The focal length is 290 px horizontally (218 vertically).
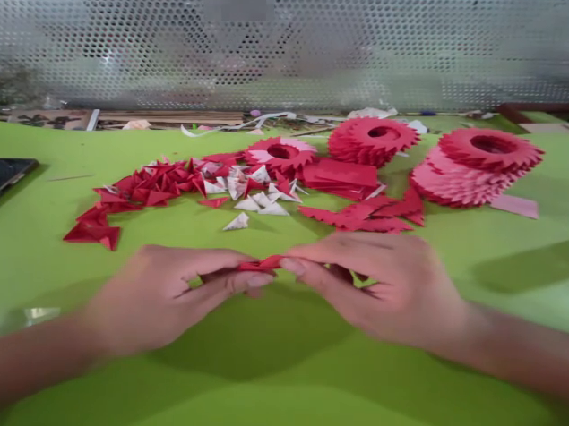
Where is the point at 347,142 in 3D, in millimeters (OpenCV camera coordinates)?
(82, -128, 379)

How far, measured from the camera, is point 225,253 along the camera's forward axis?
0.641 feet

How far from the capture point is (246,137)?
458mm

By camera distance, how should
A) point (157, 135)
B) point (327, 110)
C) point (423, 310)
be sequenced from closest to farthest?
point (423, 310)
point (157, 135)
point (327, 110)

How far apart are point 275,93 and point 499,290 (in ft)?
2.00

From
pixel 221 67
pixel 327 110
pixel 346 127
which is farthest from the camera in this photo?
pixel 221 67

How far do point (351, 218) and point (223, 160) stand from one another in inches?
7.74

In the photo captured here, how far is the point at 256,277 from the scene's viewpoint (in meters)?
0.20

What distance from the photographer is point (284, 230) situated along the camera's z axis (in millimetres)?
315

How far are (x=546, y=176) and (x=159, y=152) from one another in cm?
56.0

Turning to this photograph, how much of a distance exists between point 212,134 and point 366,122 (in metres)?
0.24

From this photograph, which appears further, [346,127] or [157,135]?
[157,135]

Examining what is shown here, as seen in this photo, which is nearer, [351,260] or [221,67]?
[351,260]

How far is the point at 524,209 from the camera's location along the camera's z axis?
1.223ft

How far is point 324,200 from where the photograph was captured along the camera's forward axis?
1.182 feet

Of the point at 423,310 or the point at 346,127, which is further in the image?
the point at 346,127

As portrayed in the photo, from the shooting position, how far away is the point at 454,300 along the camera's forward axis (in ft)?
0.59

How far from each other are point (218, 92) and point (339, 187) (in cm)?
47.0

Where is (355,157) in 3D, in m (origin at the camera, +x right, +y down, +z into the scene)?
(0.095, -0.104, 0.392)

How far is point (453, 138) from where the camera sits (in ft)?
1.09

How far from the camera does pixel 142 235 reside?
29.4 centimetres

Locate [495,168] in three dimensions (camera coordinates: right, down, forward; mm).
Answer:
(213, -63, 308)

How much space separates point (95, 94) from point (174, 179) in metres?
0.35
